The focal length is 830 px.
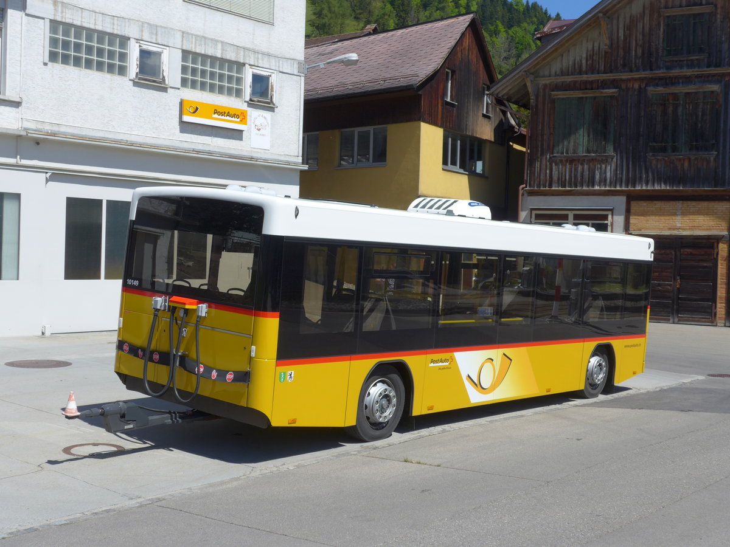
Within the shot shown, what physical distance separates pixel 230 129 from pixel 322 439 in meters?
12.7

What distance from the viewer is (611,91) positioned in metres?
27.2

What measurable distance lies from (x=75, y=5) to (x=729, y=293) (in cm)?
2036

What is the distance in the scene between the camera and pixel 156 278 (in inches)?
340

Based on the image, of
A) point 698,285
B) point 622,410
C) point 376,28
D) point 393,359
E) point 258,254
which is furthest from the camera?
point 376,28

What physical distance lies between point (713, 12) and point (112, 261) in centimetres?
2003

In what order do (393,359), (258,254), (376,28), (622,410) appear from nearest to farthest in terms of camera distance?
(258,254), (393,359), (622,410), (376,28)

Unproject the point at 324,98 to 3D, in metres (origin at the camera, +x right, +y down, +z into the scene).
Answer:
(-1.40, -6.08, 28.70)

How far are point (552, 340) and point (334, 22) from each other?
66.2 m

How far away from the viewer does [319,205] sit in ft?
26.5

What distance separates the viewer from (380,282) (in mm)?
8875

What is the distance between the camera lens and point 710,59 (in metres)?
26.1

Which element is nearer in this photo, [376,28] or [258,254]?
[258,254]

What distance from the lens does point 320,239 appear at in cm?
811

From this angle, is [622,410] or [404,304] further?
[622,410]

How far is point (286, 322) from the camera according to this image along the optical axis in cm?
775

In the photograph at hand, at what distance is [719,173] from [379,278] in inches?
798

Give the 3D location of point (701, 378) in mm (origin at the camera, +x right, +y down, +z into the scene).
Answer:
(6371, 1989, 15695)

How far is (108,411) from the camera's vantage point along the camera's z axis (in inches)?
299

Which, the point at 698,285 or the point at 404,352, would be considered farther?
the point at 698,285

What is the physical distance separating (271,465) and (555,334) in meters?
5.26

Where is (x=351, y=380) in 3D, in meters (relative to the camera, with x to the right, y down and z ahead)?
(-0.14, 1.10, 8.52)

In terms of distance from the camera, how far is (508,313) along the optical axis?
35.4 feet
